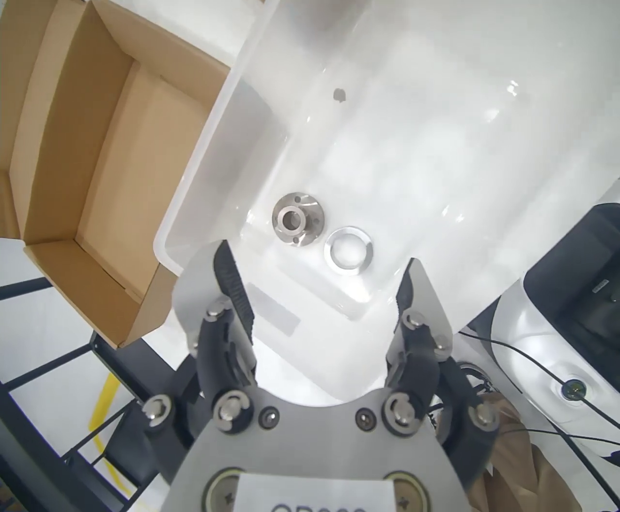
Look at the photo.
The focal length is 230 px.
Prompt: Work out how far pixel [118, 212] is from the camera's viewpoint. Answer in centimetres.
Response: 30.8 cm

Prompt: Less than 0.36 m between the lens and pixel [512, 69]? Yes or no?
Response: Yes

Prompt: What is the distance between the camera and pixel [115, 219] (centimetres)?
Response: 31.1 cm

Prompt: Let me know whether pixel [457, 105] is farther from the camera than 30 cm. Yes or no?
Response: No

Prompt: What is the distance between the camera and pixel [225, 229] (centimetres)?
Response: 23.9 cm

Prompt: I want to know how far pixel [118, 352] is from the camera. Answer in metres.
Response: 0.731 m

